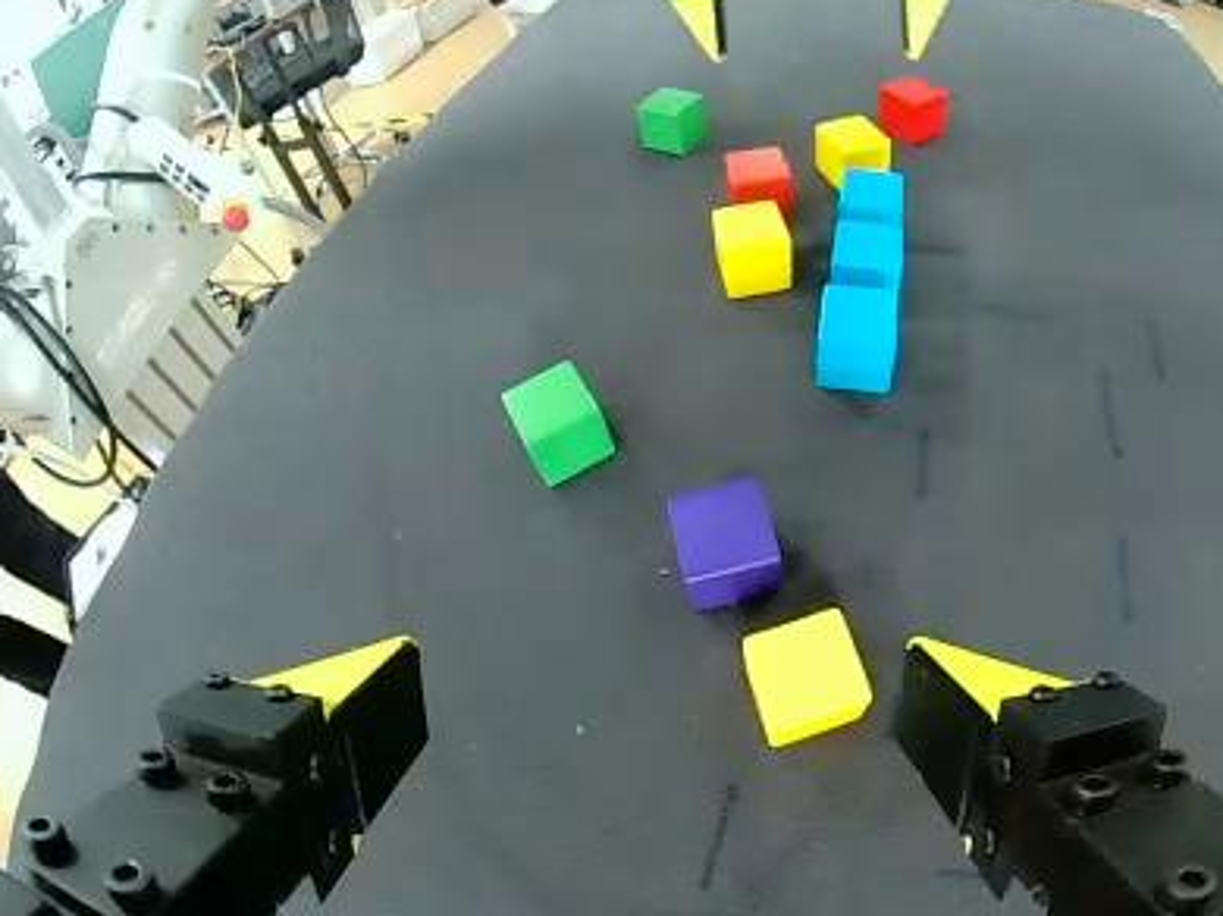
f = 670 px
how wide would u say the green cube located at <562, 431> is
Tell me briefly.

About 29mm.

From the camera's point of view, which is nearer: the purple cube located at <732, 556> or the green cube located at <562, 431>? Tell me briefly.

I'd say the purple cube.

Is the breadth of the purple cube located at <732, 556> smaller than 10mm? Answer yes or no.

no

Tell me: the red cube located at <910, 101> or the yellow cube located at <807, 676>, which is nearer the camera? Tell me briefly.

The yellow cube is in front.

